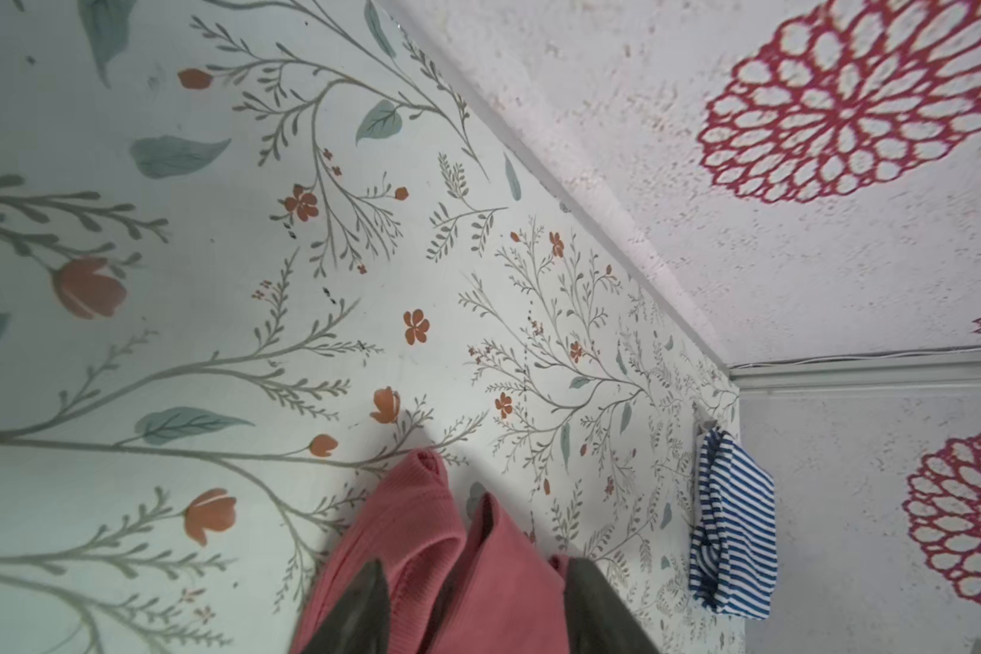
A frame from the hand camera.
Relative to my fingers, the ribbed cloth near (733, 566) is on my right.
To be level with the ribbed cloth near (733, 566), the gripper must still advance 0.22 m.
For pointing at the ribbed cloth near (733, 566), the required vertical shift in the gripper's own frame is down.
